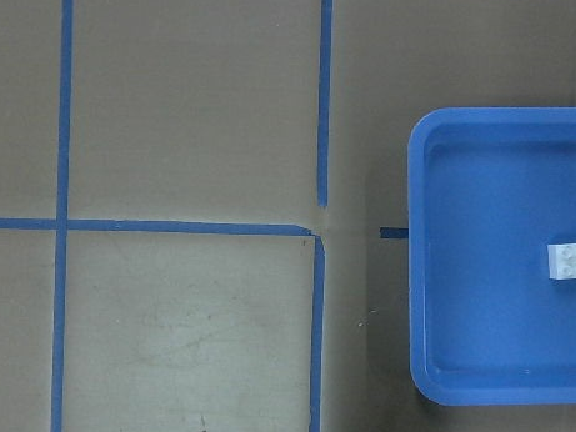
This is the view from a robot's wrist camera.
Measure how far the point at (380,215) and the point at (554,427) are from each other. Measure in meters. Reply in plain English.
That's roughly 0.262 m.
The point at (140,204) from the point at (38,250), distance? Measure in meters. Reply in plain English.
About 0.105 m apart.
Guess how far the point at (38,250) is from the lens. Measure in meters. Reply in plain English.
I'd say 0.560 m.
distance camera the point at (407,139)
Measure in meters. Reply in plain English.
Looks like 0.546 m.
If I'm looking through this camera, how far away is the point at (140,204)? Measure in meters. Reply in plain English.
Estimated at 0.557 m.
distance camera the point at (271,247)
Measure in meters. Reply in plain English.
That's 0.548 m.
